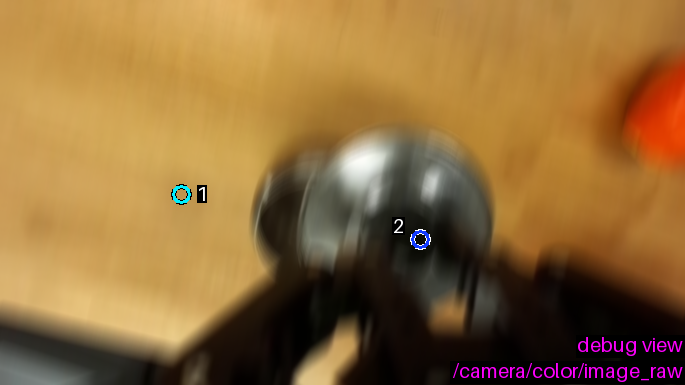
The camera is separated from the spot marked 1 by 38 cm.
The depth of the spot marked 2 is 17 cm.
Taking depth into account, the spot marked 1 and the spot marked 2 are 28 cm apart.
